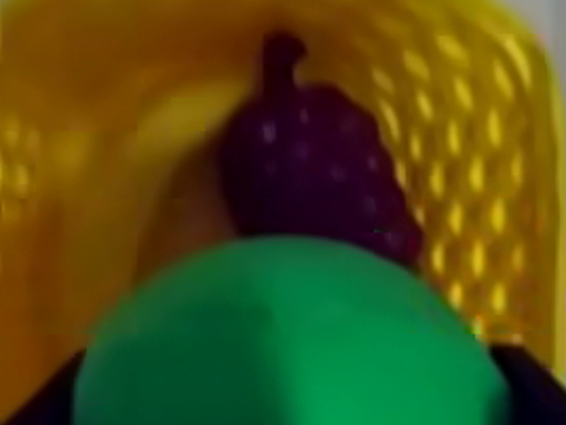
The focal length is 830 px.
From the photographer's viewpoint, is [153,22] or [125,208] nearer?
[153,22]

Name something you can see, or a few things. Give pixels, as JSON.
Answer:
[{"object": "green pear", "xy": [290, 419]}]

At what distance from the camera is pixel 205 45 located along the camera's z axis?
285 millimetres

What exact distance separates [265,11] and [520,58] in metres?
0.088

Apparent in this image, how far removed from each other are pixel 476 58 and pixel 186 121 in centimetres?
10.5

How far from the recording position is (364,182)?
0.909 feet

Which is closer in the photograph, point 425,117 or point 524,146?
point 524,146

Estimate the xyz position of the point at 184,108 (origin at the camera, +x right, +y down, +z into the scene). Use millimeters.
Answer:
(-35, -37, 293)

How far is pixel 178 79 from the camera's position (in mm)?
291

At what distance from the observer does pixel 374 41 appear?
0.918ft

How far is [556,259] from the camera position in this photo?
0.241 metres

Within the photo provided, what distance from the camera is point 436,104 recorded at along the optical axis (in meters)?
0.282

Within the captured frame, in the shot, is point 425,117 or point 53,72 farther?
point 425,117

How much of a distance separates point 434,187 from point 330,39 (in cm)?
6.4

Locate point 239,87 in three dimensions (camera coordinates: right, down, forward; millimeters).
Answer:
(-16, -45, 296)

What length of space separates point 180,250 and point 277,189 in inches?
1.79

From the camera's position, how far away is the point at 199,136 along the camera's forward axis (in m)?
0.294

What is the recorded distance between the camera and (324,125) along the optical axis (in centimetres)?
27.7
